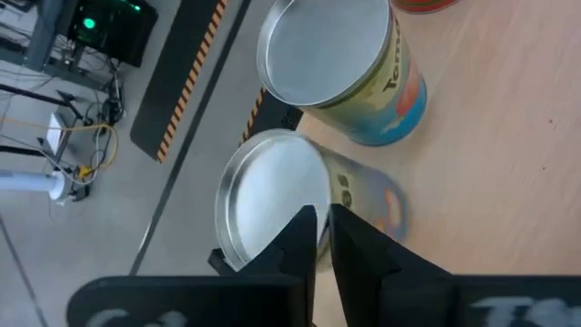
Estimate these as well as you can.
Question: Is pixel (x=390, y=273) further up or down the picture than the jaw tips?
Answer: down

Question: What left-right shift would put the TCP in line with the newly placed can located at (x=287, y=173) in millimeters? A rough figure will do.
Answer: left: 13 millimeters

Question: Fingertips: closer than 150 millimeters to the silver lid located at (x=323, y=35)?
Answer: yes

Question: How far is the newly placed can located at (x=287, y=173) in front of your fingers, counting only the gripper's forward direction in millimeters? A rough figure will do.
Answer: 19 millimeters

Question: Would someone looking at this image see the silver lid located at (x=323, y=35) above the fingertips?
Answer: yes

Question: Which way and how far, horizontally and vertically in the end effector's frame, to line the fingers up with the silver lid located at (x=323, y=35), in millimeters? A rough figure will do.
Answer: right: 4 millimeters / up: 66 millimeters

